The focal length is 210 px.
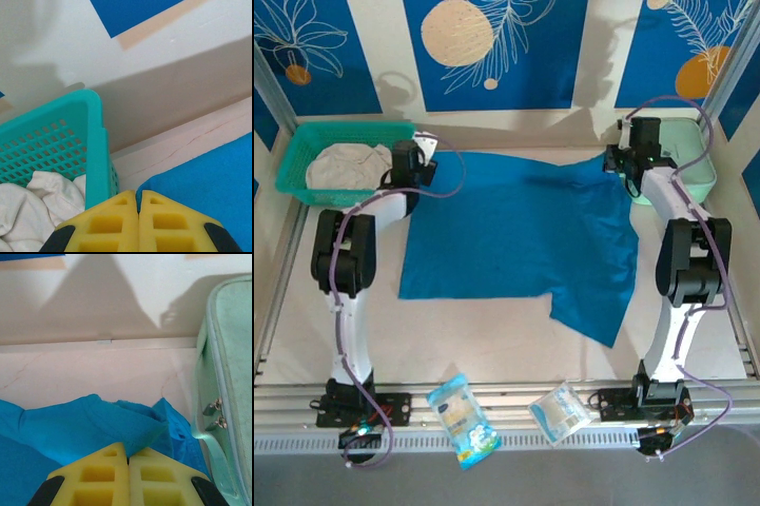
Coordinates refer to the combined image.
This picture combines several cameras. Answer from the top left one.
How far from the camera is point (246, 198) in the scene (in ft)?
0.536

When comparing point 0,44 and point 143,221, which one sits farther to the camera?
point 0,44

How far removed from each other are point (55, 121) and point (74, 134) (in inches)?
0.95

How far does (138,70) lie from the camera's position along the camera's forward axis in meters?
0.210

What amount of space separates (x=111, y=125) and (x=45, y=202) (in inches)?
4.57

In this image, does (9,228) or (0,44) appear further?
(9,228)

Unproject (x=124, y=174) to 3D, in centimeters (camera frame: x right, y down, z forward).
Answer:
(-0.1, 5.8, 24.6)

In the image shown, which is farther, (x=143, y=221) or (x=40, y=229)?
(x=40, y=229)

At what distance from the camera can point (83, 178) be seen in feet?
0.816

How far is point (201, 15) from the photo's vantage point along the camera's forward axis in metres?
0.177

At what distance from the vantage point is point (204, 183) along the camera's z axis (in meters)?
0.173

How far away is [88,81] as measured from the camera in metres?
0.212

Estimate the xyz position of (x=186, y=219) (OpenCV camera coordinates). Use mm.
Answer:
(20, 31, 67)

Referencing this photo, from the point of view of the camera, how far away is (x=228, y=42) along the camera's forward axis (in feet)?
0.649

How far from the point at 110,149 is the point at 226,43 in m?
0.192

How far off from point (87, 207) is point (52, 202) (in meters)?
0.135

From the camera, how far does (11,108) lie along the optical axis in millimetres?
225
